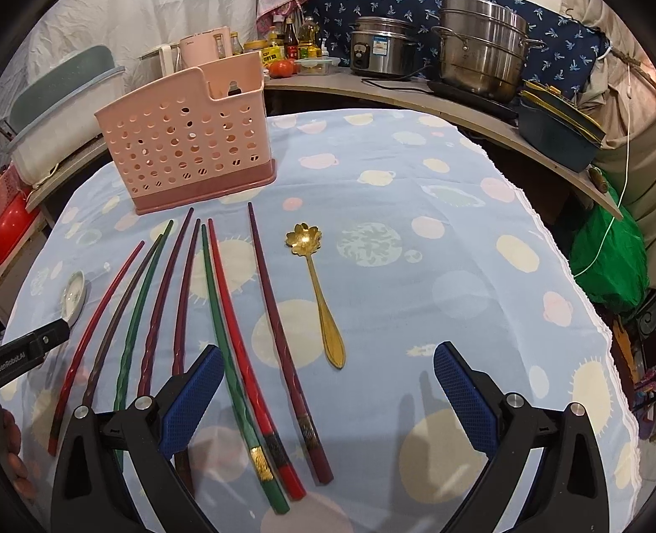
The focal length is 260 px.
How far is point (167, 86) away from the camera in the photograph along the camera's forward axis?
0.160 meters

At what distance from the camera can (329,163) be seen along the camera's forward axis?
29.4 centimetres

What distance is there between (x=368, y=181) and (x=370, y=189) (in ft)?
0.055

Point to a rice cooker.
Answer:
[381, 46]

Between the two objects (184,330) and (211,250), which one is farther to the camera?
(211,250)

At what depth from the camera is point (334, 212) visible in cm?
23.3

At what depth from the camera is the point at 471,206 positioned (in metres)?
0.237

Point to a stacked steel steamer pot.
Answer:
[481, 48]

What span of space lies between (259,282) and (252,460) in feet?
0.402

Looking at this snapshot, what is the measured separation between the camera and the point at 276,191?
0.858 ft

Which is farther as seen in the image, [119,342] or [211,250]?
[211,250]

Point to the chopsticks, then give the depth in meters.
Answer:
(235,329), 0.159 meters

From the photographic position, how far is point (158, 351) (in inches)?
5.80

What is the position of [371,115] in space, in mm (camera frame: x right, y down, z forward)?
(74, -263, 394)

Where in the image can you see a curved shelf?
(475,107)

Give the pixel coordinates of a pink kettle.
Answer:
[205, 46]

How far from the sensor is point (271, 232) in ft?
0.725

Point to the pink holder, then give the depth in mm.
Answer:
[190, 140], 212 mm

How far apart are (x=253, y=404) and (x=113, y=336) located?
13.8cm

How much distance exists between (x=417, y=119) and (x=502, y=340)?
0.396 m

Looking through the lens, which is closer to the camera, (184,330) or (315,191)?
(184,330)

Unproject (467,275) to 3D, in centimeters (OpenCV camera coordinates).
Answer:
(10.6, 0.6, 17.7)

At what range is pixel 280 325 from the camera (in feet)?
0.525
